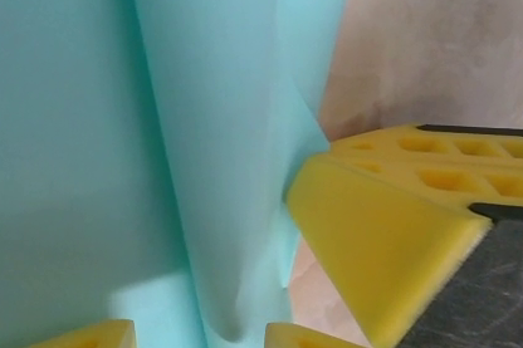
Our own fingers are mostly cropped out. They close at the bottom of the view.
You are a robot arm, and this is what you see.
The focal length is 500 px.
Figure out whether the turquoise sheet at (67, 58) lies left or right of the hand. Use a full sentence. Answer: From the hand's current position, the turquoise sheet at (67, 58) is to the left.
